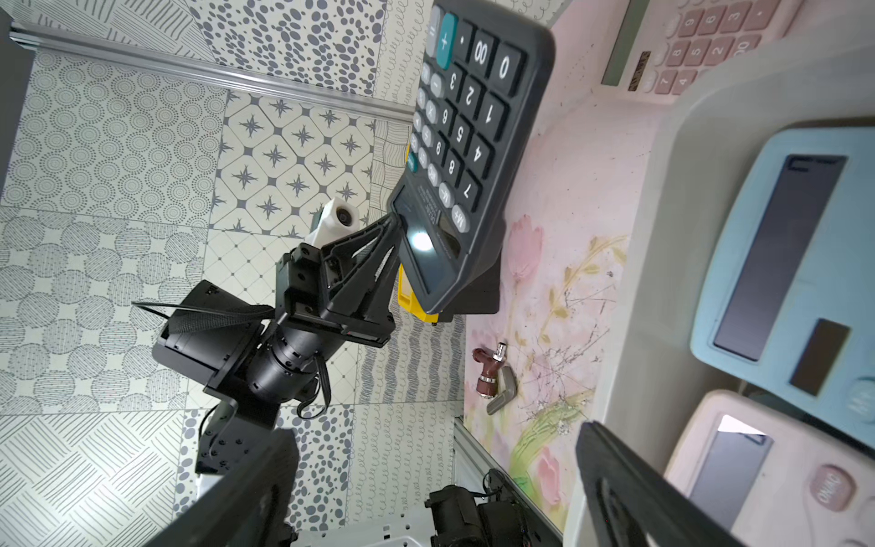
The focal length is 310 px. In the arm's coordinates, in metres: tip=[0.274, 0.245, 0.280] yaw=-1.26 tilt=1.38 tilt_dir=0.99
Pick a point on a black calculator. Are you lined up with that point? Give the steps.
Black calculator: at (490, 52)
Spot straight below the gripper: (800, 434)
Error right in the picture ≈ 0.028 m (as if seen from straight overhead; perspective puts the point's pixel left of the landing spot)
Error up in the picture ≈ 0.137 m
Picture right, in the arm's axes = (cos(yaw), sin(yaw)) = (cos(-1.26), sin(-1.26)) = (0.306, -0.952)
Picture up, in the arm's axes = (-sin(yaw), cos(yaw)) = (0.952, 0.306)
Move = error right · picture right + error up · picture up = 0.028 · (0.306, -0.952) + 0.137 · (0.952, 0.306) = (0.139, 0.015) m
Target = tip + move = (0.274, 0.245) + (0.139, 0.015) = (0.413, 0.260) m
Distance to move = √(0.139² + 0.015²) = 0.140 m
Lined up (within 0.02 m)? 0.140 ≥ 0.02, so no
